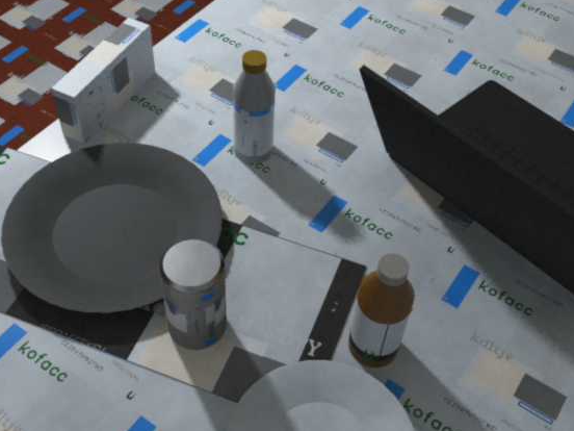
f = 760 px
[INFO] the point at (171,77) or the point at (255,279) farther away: The point at (171,77).
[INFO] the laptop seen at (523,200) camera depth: 31.1 in.
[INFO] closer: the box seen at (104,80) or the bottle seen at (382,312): The bottle.
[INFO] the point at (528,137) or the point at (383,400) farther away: The point at (528,137).
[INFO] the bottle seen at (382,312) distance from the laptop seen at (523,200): 7.5 in.
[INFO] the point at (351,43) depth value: 47.2 in.
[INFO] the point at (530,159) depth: 40.7 in.
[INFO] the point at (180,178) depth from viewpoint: 38.5 in.
